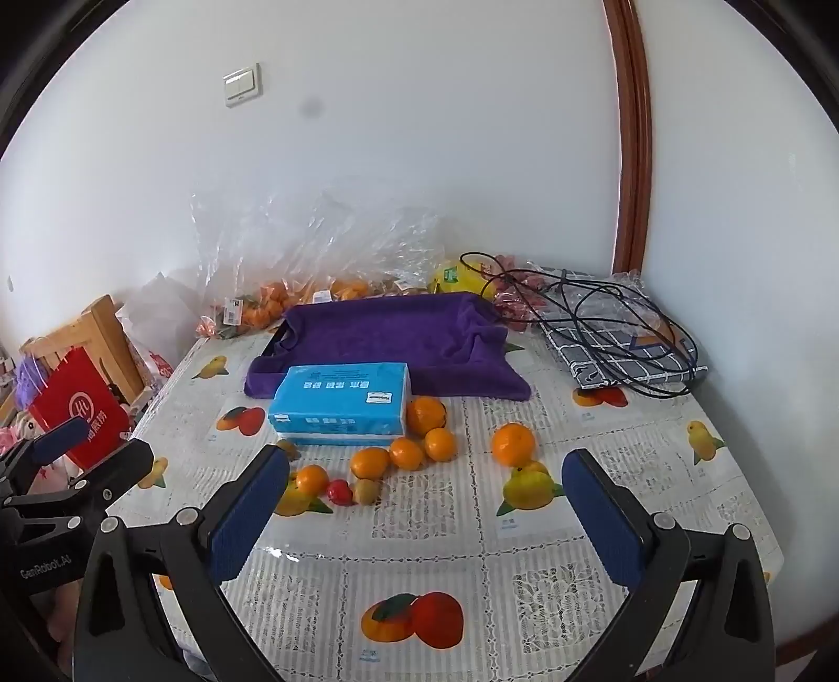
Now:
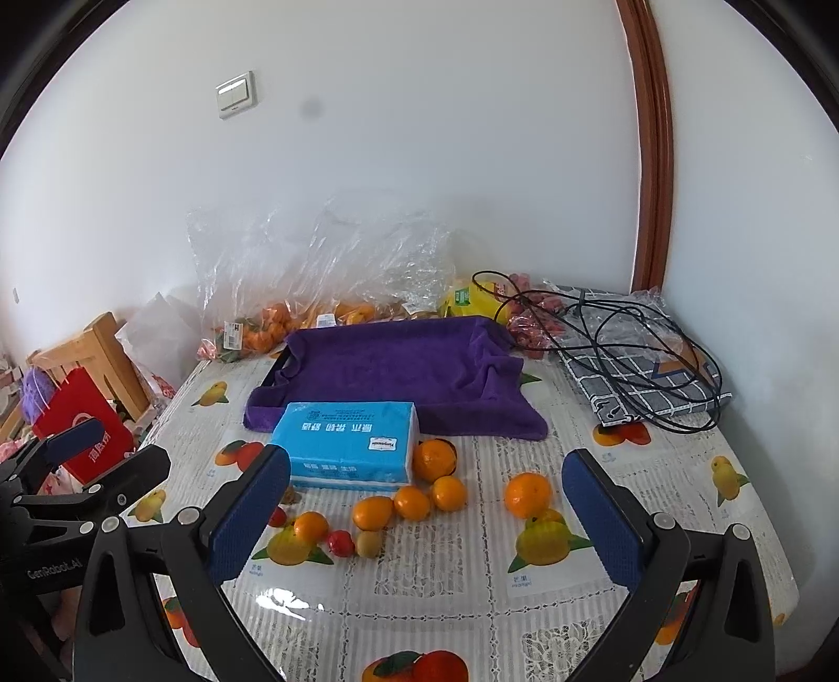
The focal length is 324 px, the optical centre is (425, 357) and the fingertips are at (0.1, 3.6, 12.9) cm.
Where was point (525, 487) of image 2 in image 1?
[510, 435]
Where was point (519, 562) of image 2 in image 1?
[507, 506]
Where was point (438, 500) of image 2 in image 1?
[430, 451]
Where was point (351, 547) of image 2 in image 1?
[349, 496]
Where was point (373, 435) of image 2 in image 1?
[370, 391]
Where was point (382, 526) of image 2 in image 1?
[378, 476]
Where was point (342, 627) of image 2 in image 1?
[341, 573]
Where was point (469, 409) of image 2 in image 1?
[457, 372]
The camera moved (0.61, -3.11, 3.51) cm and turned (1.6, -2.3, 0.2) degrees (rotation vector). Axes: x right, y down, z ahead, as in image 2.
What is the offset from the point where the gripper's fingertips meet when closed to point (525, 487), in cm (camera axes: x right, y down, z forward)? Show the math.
In image 1: (510, 435)
Lens distortion: too large to triangulate
Depth by eye: about 26.9 cm
Right of the camera: about 9.1 cm
Down from the camera: about 11.9 cm
Offset = (right, down, depth) - fingertips = (9.1, 11.9, 26.9) - (0.1, 3.6, 12.9) = (9.0, 8.3, 14.0) cm
If I closed now, would that point be between the fingertips? no
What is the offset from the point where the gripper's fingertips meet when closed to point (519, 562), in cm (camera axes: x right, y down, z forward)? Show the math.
In image 1: (507, 506)
Lens distortion: too large to triangulate
Depth by eye: about 23.6 cm
Right of the camera: about 8.3 cm
Down from the camera: about 18.1 cm
Offset = (right, down, depth) - fingertips = (8.3, 18.1, 23.6) - (0.1, 3.6, 12.9) = (8.2, 14.5, 10.7) cm
If I closed now, would that point be between the fingertips? no
